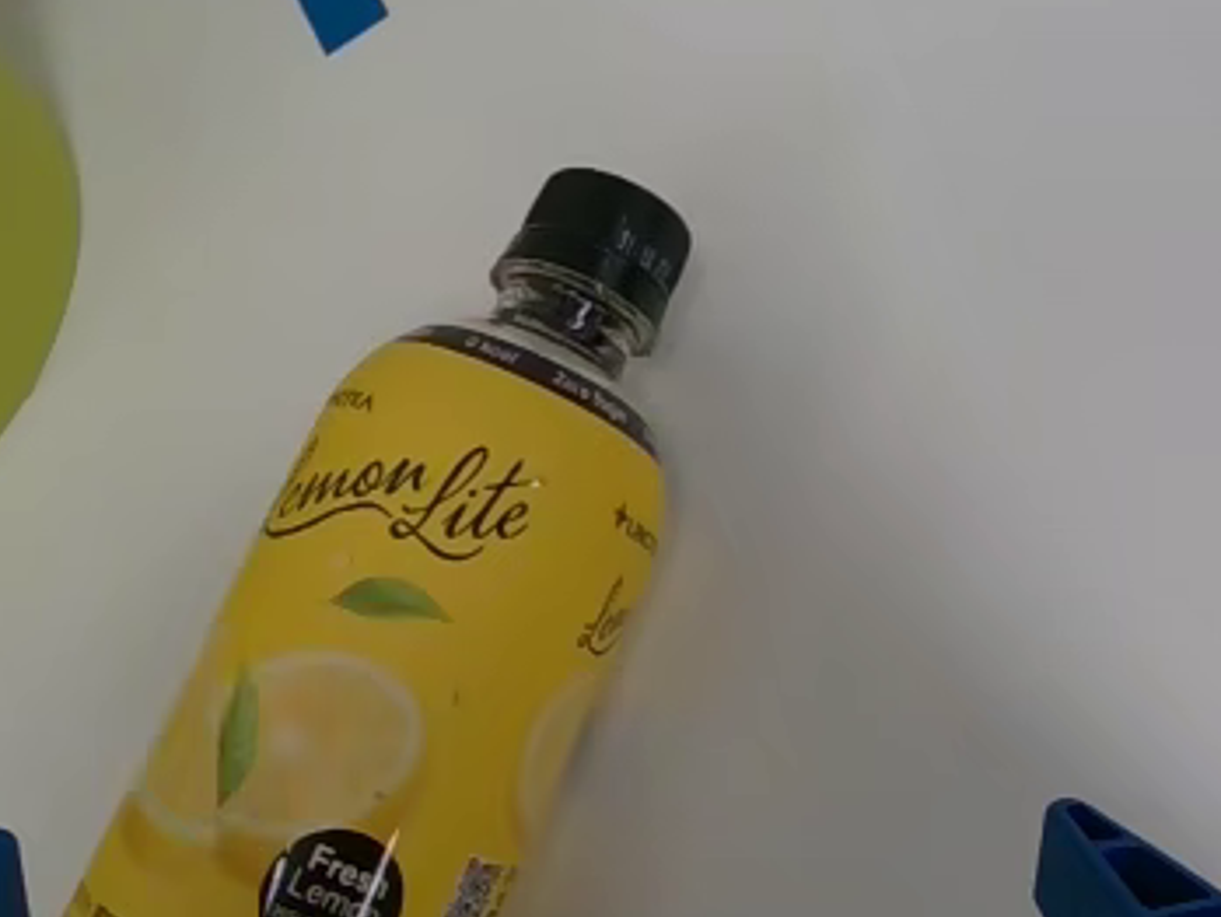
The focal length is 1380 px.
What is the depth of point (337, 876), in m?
0.197
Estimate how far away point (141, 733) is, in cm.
28.6
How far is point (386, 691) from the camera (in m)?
0.203
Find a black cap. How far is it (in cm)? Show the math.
Position in the image: (641, 250)
Edge pixels: (526, 221), (680, 269)
Size in pixels = √((680 - 526)² + (269 - 221)²) = 161 px
Actual size ≈ 2.9 cm
Distance = focal length × actual size / size in pixels = 1380 × 2.9 / 161 = 24.9 cm
